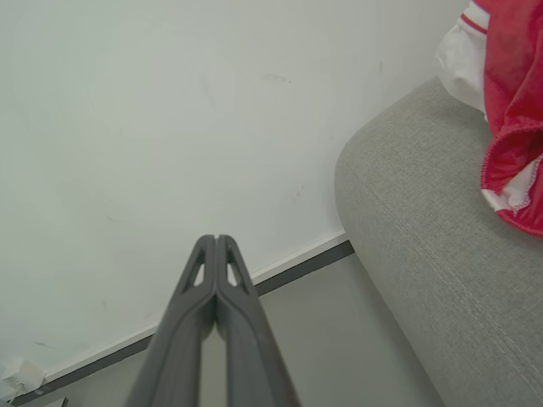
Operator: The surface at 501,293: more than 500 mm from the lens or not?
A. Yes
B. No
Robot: B
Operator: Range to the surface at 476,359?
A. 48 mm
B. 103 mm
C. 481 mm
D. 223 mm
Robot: D
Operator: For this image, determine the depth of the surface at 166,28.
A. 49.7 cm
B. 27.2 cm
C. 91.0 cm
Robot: A
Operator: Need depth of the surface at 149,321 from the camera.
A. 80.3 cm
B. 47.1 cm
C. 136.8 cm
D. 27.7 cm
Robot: A
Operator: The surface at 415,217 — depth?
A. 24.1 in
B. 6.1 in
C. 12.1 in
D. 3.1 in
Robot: C
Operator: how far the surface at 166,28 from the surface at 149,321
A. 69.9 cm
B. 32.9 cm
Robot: A
